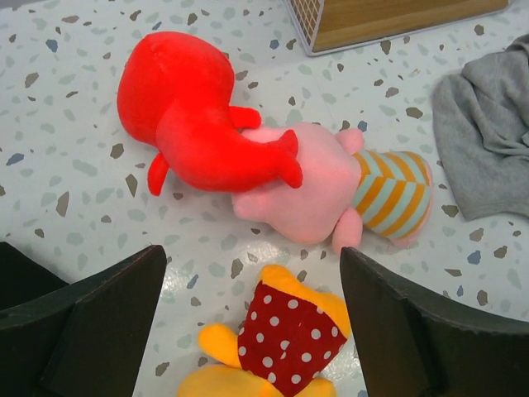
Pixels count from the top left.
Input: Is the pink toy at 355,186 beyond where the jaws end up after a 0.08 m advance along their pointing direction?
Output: Yes
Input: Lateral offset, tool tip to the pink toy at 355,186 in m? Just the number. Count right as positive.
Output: +0.086
